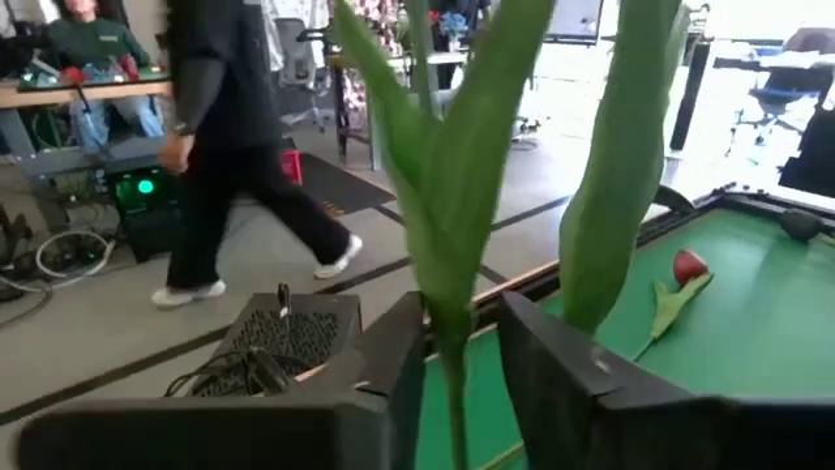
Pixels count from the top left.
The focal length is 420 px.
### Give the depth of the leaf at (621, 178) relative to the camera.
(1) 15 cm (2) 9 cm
2

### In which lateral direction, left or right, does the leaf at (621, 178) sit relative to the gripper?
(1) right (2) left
1

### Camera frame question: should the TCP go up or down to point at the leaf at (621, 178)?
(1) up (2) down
1

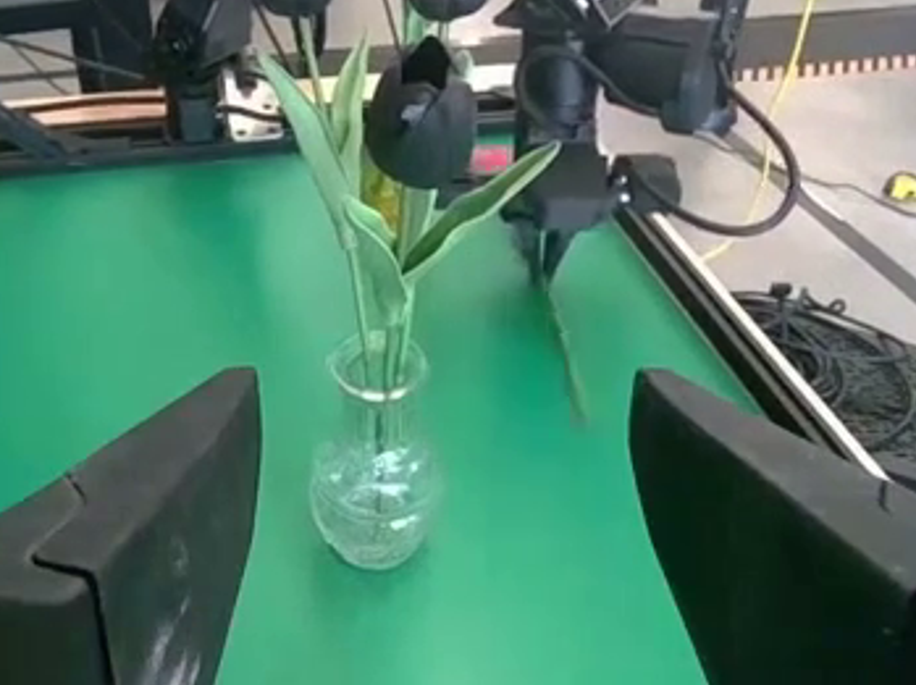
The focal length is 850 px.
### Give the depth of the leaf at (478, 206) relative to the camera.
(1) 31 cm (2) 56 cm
1

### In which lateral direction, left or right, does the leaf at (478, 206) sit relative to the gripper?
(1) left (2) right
2

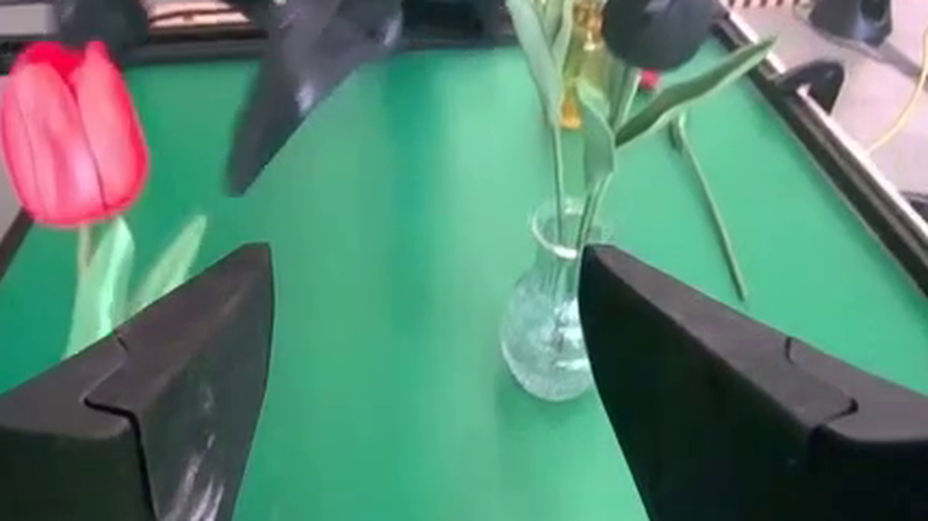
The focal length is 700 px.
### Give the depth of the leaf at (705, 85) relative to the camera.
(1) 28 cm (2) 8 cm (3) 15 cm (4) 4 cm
1

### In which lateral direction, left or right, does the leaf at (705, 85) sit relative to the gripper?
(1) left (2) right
2

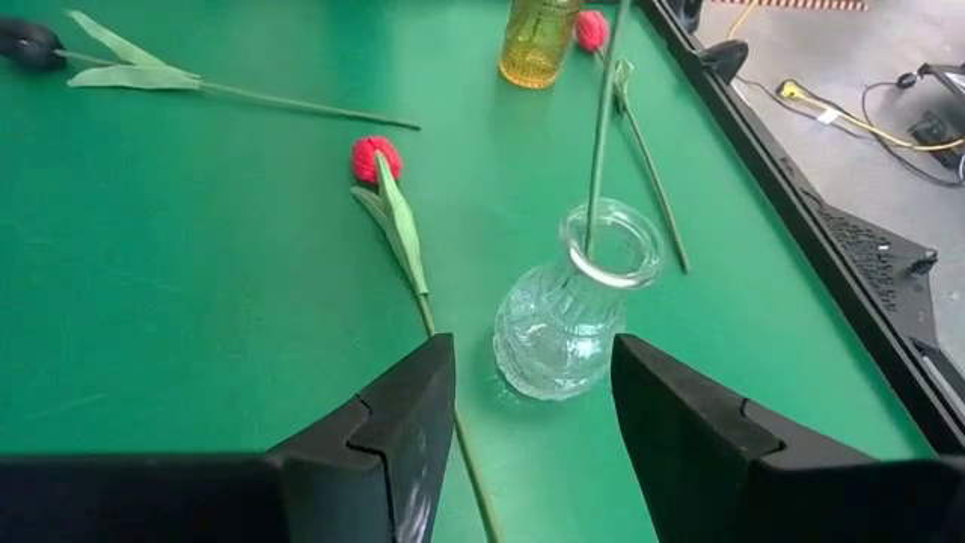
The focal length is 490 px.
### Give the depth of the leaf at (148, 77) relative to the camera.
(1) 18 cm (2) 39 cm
2

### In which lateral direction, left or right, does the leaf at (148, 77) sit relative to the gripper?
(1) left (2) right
1

